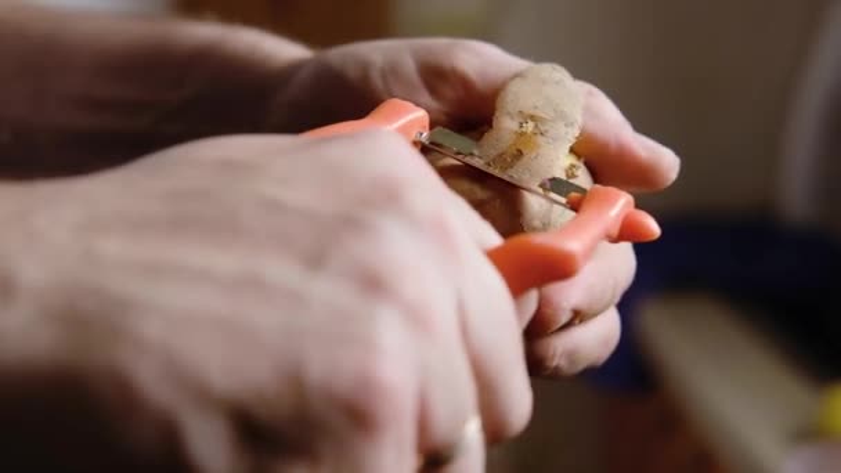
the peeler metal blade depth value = 52.3 cm.
